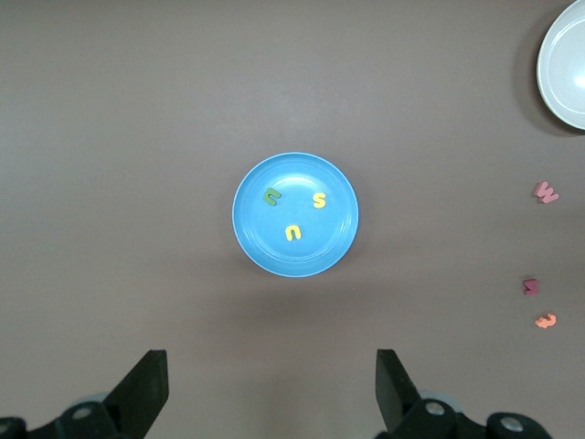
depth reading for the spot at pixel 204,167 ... 0.570 m
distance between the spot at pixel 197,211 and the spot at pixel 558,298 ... 0.624 m
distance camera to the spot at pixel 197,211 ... 0.580 m
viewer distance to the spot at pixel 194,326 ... 0.610 m
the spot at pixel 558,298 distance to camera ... 0.594 m
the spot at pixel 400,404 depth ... 0.114 m
